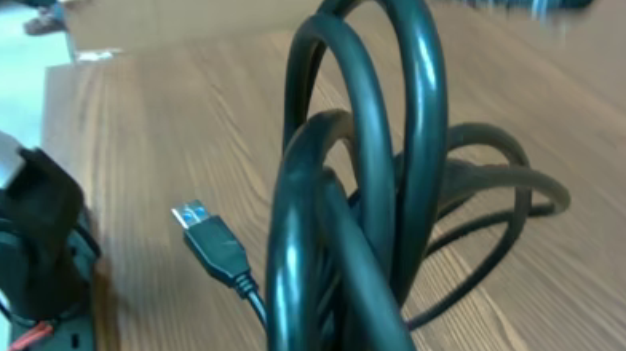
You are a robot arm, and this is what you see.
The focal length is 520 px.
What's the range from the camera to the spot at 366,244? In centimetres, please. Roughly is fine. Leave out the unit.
7
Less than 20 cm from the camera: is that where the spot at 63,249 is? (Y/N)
N
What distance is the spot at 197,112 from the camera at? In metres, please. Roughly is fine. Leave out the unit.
0.77
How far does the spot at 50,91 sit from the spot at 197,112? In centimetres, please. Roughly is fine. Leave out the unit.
25
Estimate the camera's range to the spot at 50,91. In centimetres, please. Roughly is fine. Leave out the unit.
82
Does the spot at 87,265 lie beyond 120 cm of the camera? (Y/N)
N
